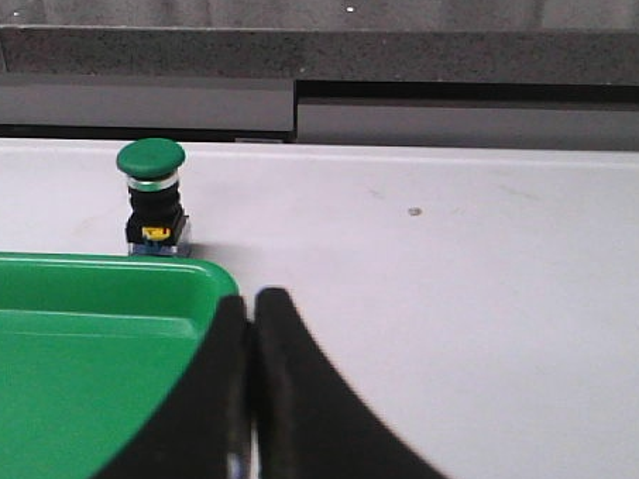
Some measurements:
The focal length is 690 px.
- Taking rightward in the camera view as positive, is the sideways position of the small green mushroom-cap push button near [148, 158] minus that of the gripper negative or positive?
= negative
- Scanning the camera image from right to left, does the small green mushroom-cap push button near [148, 158] show up earlier than the gripper?
= no
